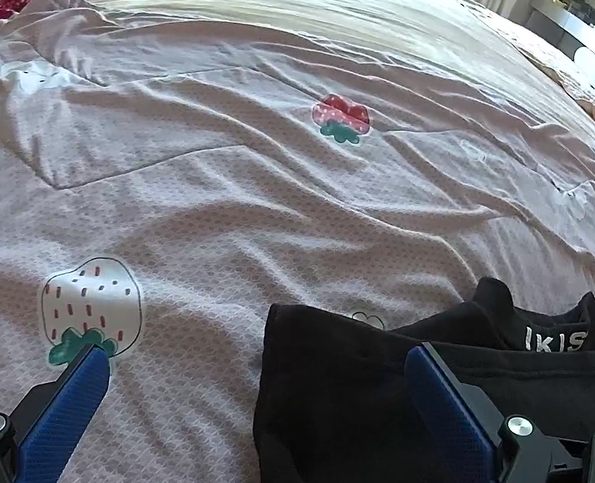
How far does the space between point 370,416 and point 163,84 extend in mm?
295

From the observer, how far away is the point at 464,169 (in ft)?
1.064

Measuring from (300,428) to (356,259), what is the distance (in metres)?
0.112

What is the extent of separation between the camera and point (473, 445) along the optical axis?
0.231 ft

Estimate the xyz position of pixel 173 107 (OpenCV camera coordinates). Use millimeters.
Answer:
(-97, -109, 269)

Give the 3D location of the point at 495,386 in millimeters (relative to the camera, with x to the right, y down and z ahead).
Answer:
(124, 87, 189)

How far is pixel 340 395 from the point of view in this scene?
145 millimetres

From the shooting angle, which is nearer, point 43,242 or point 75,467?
point 75,467

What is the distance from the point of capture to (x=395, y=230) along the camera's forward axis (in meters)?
0.236

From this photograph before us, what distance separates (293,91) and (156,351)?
0.859 ft

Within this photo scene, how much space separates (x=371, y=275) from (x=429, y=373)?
123mm

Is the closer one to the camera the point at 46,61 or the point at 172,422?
the point at 172,422

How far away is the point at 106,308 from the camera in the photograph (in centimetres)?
16.3

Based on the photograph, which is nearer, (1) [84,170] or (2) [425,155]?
(1) [84,170]

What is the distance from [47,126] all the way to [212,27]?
0.753 ft

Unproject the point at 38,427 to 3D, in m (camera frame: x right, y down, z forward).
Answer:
(-0.057, 0.043, 0.059)

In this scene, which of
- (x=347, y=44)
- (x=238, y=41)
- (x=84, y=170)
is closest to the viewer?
(x=84, y=170)

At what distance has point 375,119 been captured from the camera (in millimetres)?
328

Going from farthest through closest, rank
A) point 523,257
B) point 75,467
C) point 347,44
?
1. point 347,44
2. point 523,257
3. point 75,467

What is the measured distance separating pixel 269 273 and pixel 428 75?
1.152 feet

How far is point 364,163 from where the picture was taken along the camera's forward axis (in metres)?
0.287

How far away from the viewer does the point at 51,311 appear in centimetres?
15.6

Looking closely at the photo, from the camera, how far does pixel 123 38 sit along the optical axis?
1.085 feet
